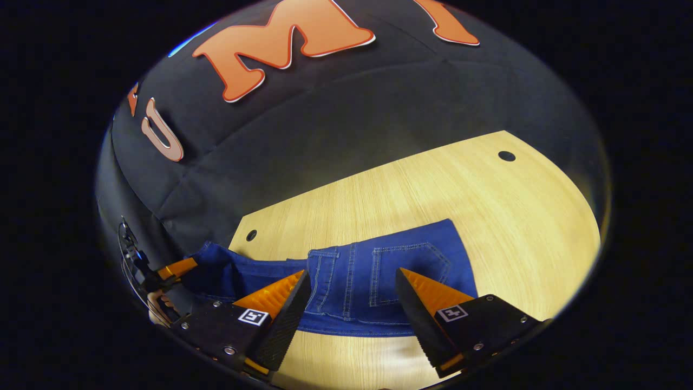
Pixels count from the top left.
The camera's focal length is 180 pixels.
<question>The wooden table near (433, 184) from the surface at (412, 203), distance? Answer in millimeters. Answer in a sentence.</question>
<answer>The wooden table near (433, 184) and the surface at (412, 203) sit about 76 millimetres from each other.</answer>
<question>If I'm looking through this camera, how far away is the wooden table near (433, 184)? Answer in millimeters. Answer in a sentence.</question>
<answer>The wooden table near (433, 184) sits 368 millimetres from the camera.</answer>
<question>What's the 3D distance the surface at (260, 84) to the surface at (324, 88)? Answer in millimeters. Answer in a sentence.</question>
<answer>The Euclidean distance from the surface at (260, 84) to the surface at (324, 88) measures 146 millimetres.</answer>
